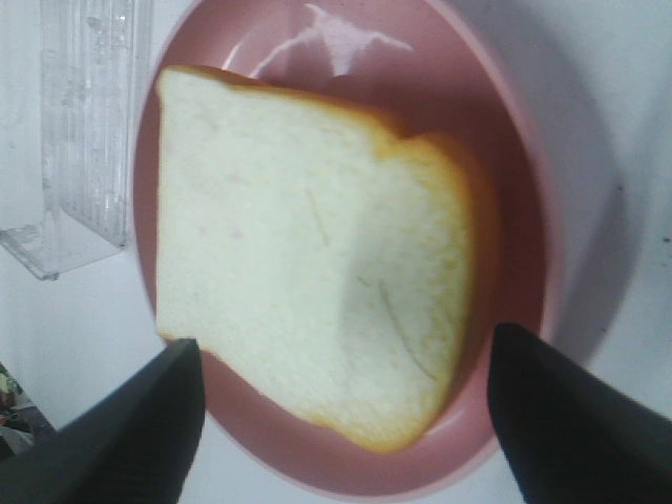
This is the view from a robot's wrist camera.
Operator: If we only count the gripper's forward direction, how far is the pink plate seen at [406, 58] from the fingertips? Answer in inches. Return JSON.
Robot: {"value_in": 3.5}
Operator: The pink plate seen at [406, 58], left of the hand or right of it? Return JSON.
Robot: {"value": "right"}
